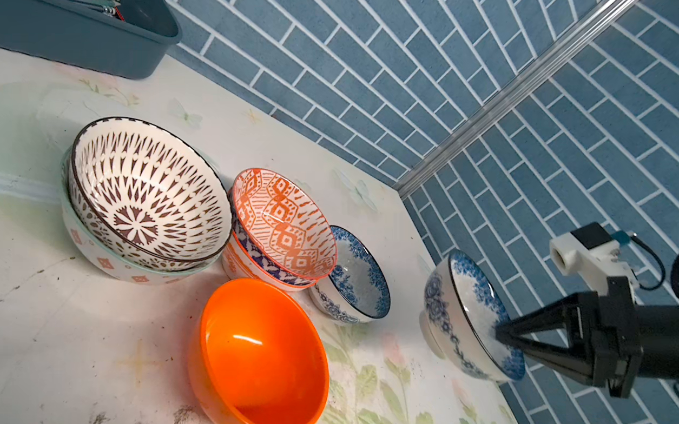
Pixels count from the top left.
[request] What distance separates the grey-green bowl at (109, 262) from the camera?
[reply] 0.216 meters.
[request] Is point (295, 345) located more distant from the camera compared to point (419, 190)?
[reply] No.
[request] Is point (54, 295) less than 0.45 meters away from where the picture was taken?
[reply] Yes.
